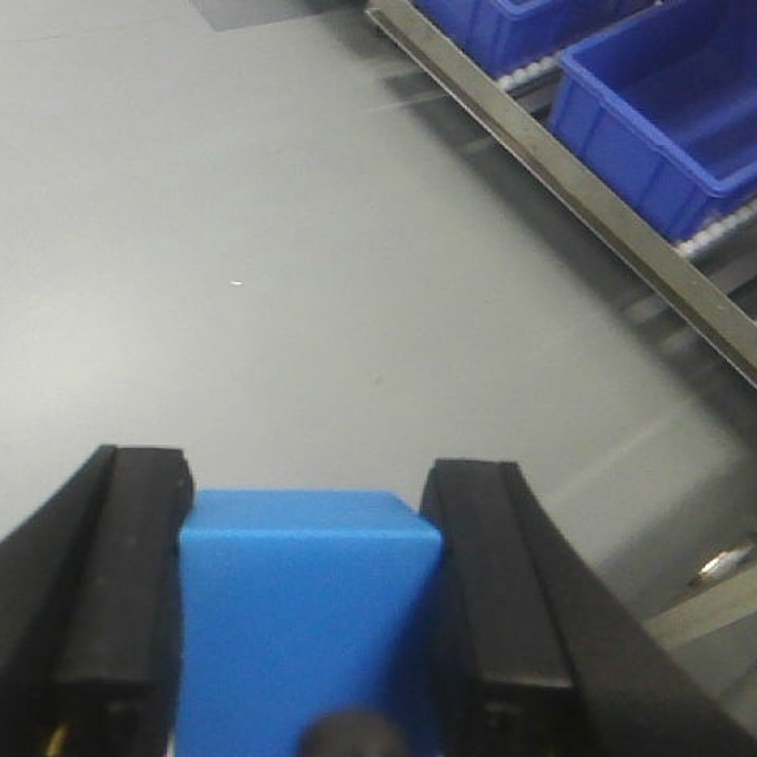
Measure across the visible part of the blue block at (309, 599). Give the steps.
Actual size ≈ 3.3 cm
Edges: (307, 724), (311, 493)
Size in the image = √((311 − 307)² + (724 − 493)²) = 231 px
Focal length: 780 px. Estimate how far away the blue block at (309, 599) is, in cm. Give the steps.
Distance from the camera = focal length × actual size / size in the image = 780 × 3.3 / 231 = 11.1 cm
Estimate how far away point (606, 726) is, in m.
0.071
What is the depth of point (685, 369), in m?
1.409
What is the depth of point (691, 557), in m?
1.217
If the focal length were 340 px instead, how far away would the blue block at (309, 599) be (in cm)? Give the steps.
Distance from the camera = focal length × actual size / size in the image = 340 × 3.3 / 231 = 4.9 cm
